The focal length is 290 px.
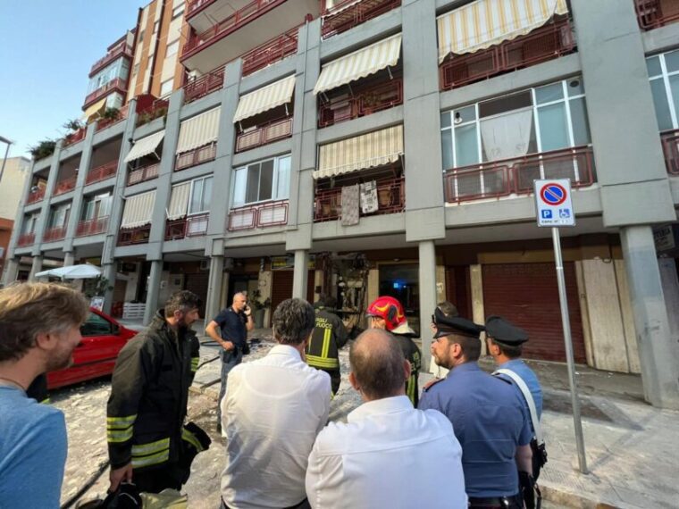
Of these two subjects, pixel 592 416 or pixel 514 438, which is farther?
pixel 592 416

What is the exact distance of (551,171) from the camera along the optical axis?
22.6 feet

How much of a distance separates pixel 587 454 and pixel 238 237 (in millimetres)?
10623

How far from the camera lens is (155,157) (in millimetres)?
15836

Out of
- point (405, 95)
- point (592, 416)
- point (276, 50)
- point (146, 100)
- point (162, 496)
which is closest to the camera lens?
point (162, 496)

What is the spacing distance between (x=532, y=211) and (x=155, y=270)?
46.6ft

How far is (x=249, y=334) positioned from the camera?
38.2 feet

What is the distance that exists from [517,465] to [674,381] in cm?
570

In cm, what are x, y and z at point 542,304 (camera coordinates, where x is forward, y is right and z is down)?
(869, 601, 147)

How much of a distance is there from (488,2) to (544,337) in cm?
959

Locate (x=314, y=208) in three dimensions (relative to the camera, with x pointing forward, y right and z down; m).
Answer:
(9.80, -0.85, -1.54)

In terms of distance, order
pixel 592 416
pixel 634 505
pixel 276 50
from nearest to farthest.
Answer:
pixel 634 505, pixel 592 416, pixel 276 50

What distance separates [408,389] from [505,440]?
1.54 meters

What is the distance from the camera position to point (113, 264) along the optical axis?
1480 cm

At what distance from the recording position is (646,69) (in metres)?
6.05

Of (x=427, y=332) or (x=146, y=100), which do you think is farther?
(x=146, y=100)

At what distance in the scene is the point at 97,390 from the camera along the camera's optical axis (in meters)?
5.55

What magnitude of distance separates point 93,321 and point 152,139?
12596 mm

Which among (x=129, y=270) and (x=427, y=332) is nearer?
(x=427, y=332)

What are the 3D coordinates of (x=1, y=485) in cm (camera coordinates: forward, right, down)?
(75, -87, 59)

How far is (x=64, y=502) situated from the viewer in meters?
2.75

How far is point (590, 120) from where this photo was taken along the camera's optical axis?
250 inches

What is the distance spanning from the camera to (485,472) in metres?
1.60
